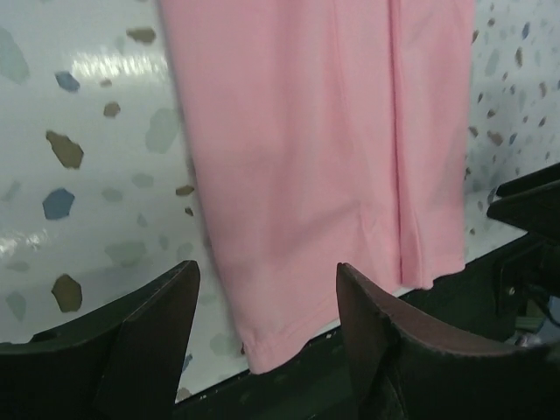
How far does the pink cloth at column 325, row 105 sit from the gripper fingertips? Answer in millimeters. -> around 128 mm
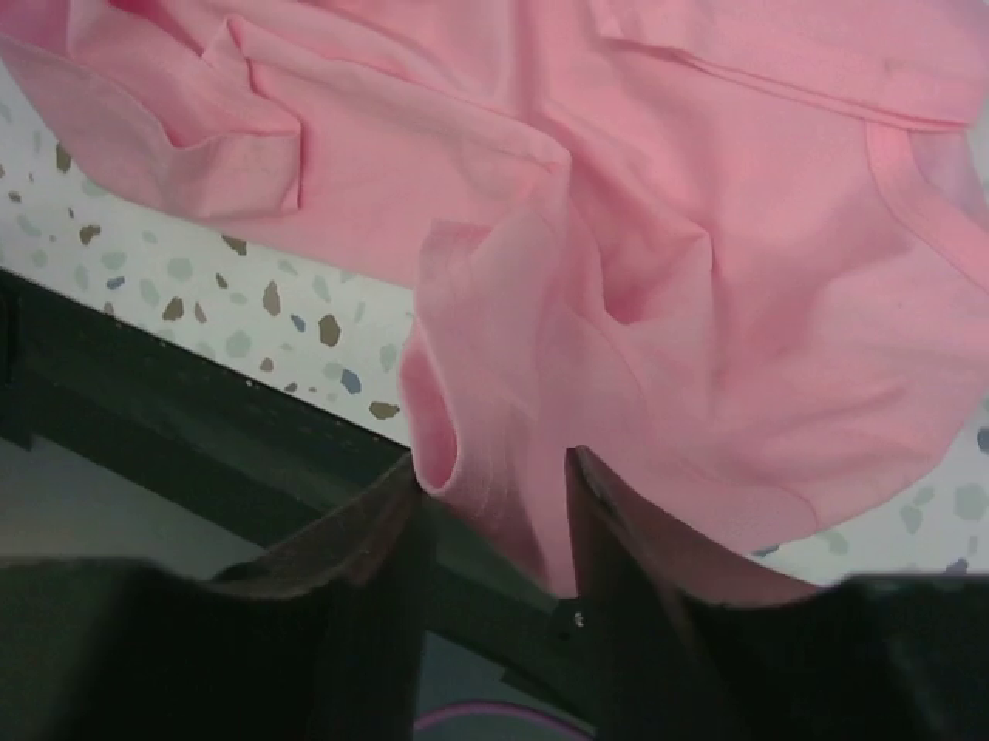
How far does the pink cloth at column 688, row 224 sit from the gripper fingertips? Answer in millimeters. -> around 163 mm
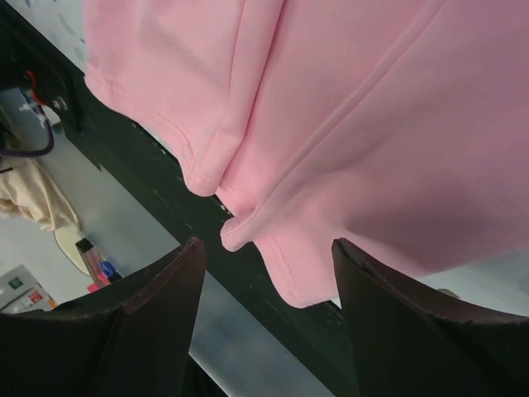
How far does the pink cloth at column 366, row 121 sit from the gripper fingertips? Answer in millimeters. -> around 67 mm
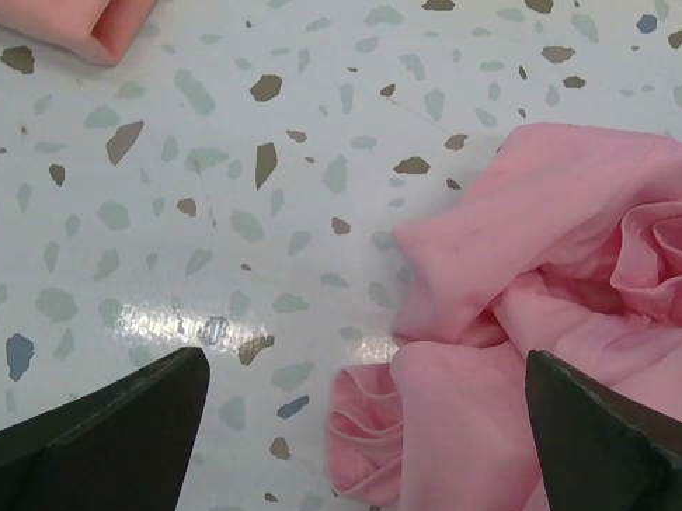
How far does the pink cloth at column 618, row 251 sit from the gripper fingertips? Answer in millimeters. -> around 127 mm
